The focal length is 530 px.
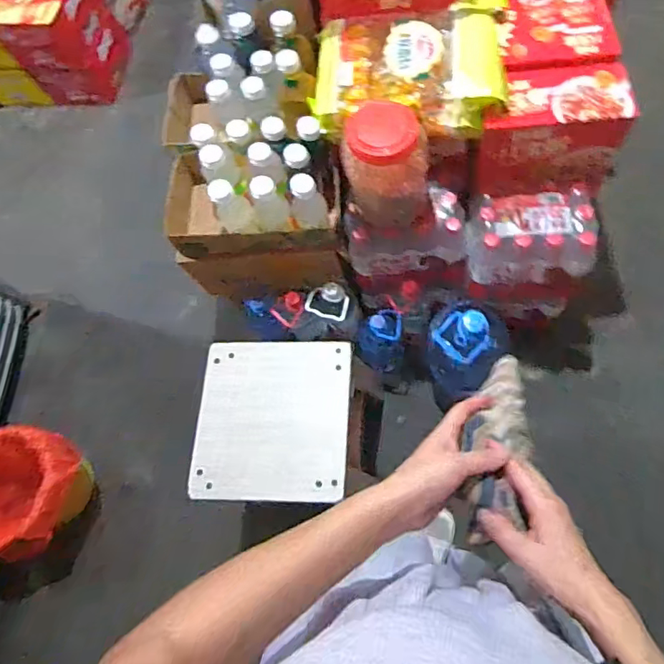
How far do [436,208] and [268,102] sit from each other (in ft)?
1.32

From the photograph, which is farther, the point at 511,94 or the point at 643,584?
the point at 643,584

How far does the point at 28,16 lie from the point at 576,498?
1.93 meters

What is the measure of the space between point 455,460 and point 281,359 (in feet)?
1.88

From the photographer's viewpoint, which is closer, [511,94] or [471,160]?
[511,94]

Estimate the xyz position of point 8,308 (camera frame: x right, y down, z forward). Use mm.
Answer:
(-826, -75, 1501)

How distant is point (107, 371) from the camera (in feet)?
4.93

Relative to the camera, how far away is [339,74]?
0.96 meters

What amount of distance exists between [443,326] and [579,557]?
71.4 cm

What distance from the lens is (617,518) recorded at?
4.078 feet

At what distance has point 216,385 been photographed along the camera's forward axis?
39.87 inches

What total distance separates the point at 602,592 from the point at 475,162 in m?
0.82

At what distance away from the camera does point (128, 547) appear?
146.6cm

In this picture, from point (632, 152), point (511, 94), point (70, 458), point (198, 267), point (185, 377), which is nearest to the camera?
point (511, 94)

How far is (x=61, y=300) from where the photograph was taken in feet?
6.01

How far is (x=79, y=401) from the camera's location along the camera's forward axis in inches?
59.21

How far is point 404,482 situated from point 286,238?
704mm

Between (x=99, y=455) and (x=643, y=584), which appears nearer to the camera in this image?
(x=643, y=584)

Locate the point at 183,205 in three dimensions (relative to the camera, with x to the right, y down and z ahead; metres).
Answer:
(-0.312, -0.275, 1.155)

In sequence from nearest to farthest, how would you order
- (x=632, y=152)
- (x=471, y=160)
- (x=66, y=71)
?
1. (x=471, y=160)
2. (x=66, y=71)
3. (x=632, y=152)

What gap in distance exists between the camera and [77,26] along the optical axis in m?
1.62

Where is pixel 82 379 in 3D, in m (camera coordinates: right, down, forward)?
(-0.632, 0.111, 1.497)

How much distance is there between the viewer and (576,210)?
0.99m
